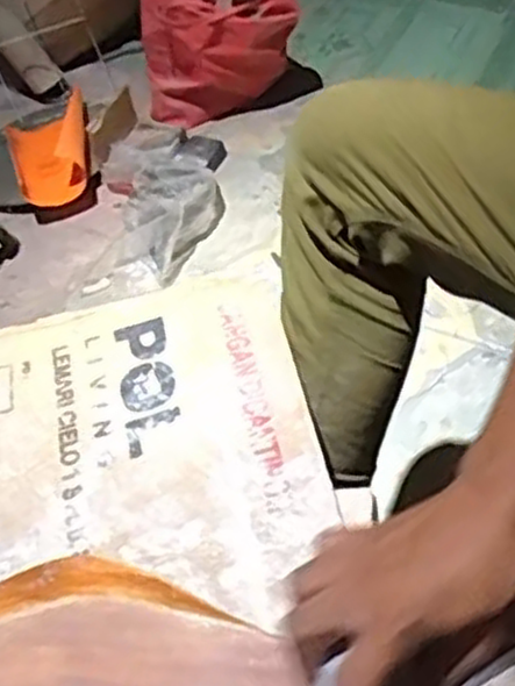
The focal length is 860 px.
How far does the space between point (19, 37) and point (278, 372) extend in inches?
43.66

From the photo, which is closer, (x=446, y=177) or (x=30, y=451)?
(x=446, y=177)

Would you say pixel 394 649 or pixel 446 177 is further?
pixel 446 177

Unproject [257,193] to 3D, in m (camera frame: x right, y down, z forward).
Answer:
(0.000, -0.241, 1.377)

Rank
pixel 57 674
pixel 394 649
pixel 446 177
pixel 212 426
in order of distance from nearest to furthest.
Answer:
pixel 394 649 < pixel 57 674 < pixel 446 177 < pixel 212 426

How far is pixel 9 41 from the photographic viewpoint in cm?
147.7

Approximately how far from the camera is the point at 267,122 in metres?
1.476

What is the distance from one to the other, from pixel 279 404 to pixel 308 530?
0.097 meters

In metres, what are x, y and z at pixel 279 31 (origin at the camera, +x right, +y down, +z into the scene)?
(0.036, -0.522, 1.399)

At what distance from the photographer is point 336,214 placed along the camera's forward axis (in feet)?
2.061

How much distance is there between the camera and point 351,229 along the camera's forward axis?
61.9 cm

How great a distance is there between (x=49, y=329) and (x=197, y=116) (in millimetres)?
856

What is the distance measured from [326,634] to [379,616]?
0.036 metres

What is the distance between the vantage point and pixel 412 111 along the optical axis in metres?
0.590

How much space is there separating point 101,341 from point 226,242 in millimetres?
675

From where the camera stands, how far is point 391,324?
26.31 inches

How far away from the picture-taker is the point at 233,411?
2.104 ft

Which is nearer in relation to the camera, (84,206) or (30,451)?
(30,451)

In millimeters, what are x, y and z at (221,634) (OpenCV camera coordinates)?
(-19, 160, 506)

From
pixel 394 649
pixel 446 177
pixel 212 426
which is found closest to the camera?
pixel 394 649

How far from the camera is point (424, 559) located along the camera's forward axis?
43.2 centimetres

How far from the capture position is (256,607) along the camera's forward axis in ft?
1.818

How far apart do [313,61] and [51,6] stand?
479mm
